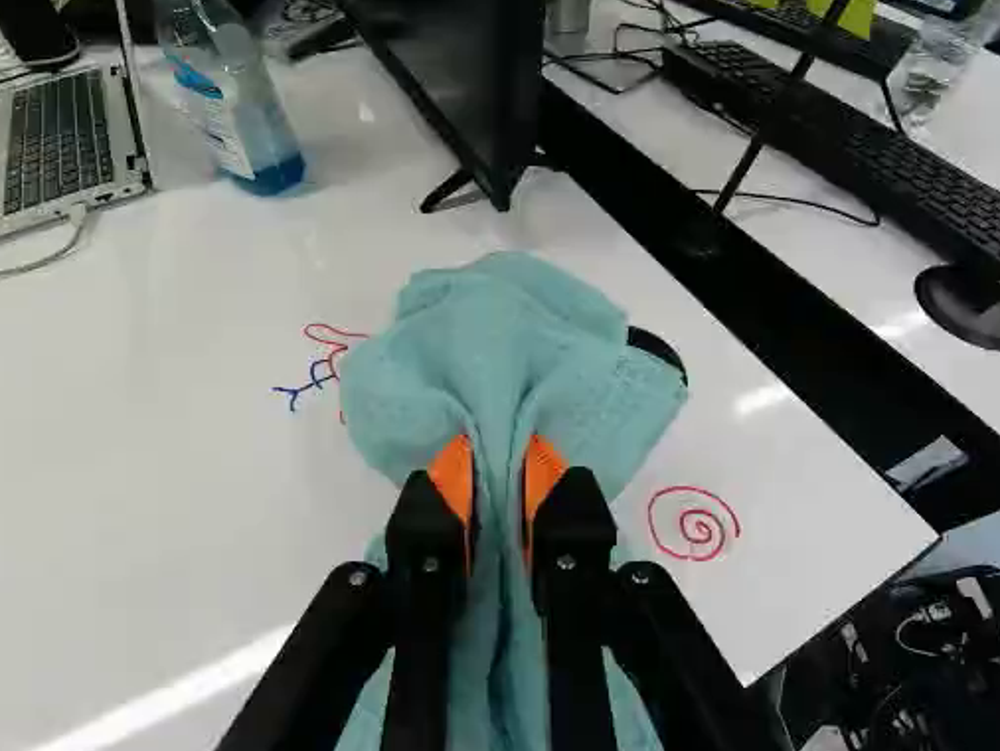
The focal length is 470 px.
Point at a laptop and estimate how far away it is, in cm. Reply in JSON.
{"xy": [56, 149], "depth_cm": 48.9}
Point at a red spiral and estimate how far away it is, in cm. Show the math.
Location: (694, 524)
Edge pixels: (647, 524), (740, 524)
Size in pixels = 740 - 647 = 93 px
True size ≈ 5.6 cm
Distance from the camera = focal length · true size / size in pixels = 470 · 5.6 / 93 = 28.3 cm
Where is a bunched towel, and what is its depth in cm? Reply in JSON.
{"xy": [514, 346], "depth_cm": 19.2}
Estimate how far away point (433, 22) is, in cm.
36.2
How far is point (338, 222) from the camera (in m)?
0.440
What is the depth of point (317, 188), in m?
0.469
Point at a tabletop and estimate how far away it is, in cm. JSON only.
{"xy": [80, 544], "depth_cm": 27.6}
